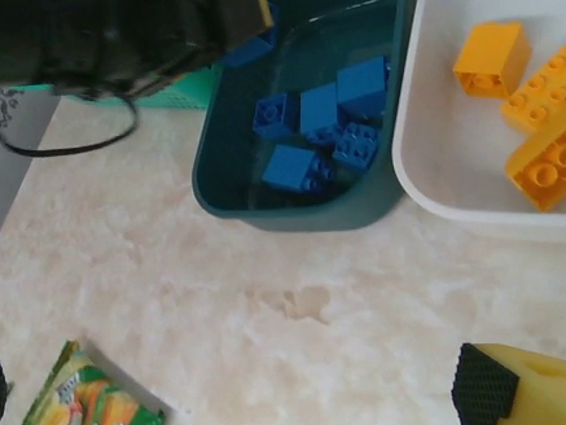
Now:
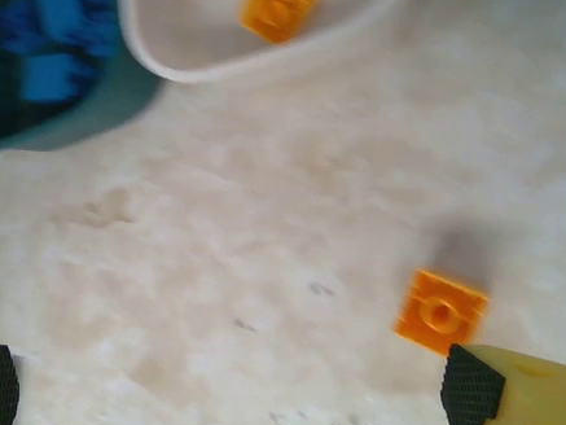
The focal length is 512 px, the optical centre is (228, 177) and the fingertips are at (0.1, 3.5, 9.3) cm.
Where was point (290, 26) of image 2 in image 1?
[556, 191]
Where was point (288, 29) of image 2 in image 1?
[552, 193]
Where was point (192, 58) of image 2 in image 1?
[440, 192]
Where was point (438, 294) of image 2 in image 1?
out of view
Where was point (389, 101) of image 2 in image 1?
out of view
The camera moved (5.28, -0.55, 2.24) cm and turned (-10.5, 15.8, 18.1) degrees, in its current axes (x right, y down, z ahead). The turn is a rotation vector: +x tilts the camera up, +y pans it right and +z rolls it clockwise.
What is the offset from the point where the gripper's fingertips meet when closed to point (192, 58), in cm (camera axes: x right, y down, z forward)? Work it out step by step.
Same point in image 1: (440, 192)
Lens distortion: small
Without the rotation = (440, 192) rotated by (10.5, -15.8, -18.1) degrees = (273, 58)
Disparity in x = 273 - 192 = 81 px
Pixels from centre = 273 - 228 = 45 px
Depth = (focal length · move right - pixels from centre · move ahead) / disparity = (512 · 5.28 - 45 · 2.24) / 81 = (2703.36 - 100.8) / 81 = 2602.56 / 81 = 32.1 cm
Right of the camera = (x - centre x) · depth / focal length = (192 - 228) · 32.1 / 512 = -2.3 cm
Down from the camera = (y - centre y) · depth / focal length = (58 - 177) · 32.1 / 512 = -7.5 cm
From the fingertips = (right, down, depth) - fingertips = (-2.3, -7.5, 32.1) - (0.1, 3.5, 9.3) = (-2.4, -11.0, 22.8) cm
Between the fingers? no
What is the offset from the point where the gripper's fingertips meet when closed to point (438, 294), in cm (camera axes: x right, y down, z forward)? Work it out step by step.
Same point in image 1: out of view, so can't triangulate
Estimated depth ≈ 22.2 cm
Right of the camera = (x - centre x) · depth / focal length = (438 - 228) · 22.2 / 512 = 9.1 cm
Down from the camera = (y - centre y) · depth / focal length = (294 - 177) · 22.2 / 512 = 5.1 cm
From the fingertips = (right, down, depth) - fingertips = (9.1, 5.1, 22.2) - (0.1, 3.5, 9.3) = (9.0, 1.6, 12.9) cm
Between the fingers? no
